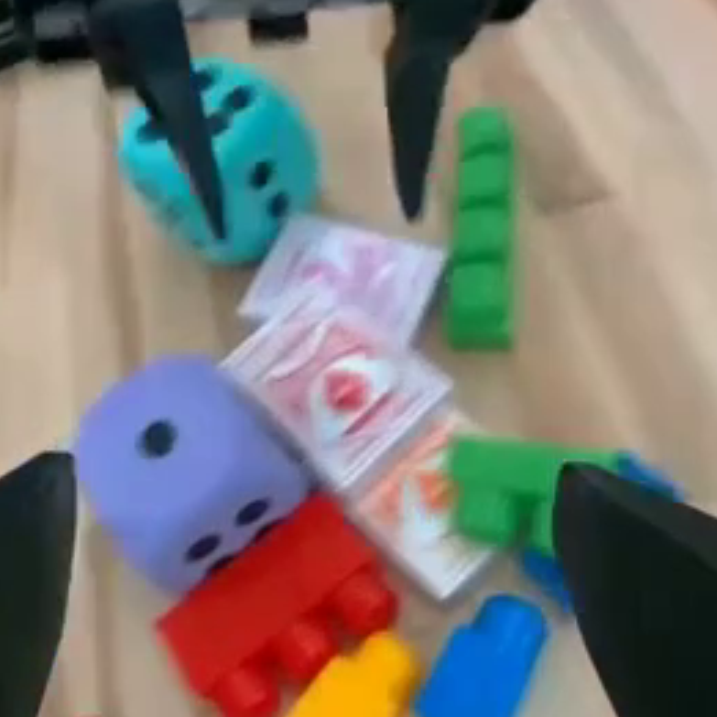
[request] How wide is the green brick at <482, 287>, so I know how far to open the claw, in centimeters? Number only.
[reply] 3.1
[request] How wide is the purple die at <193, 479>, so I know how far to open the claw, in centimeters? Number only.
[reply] 7.6
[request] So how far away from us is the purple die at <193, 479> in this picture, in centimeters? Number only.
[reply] 36.1
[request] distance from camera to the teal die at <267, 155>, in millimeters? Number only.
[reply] 457
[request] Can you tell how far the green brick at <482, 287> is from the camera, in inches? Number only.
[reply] 16.2
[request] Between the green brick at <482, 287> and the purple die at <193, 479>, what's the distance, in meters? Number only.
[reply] 0.161
